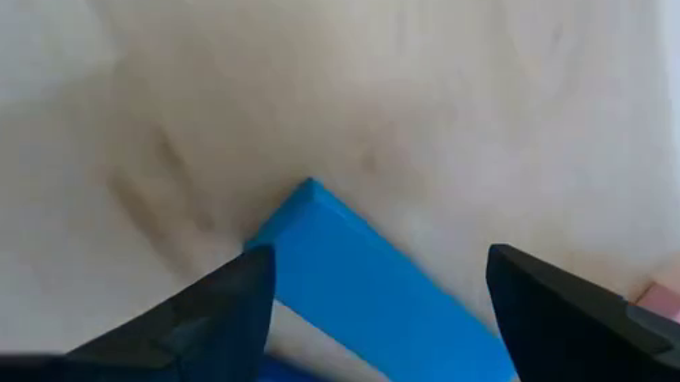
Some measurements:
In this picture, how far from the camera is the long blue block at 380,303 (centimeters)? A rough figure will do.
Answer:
Roughly 13cm.
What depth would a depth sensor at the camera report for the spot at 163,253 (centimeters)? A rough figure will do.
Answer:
Roughly 12cm.
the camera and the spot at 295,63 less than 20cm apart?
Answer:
Yes.
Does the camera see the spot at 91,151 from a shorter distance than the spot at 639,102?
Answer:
Yes.
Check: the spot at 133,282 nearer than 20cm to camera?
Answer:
Yes.
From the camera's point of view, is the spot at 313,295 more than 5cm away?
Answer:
Yes.
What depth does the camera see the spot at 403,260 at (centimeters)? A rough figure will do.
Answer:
Roughly 12cm.
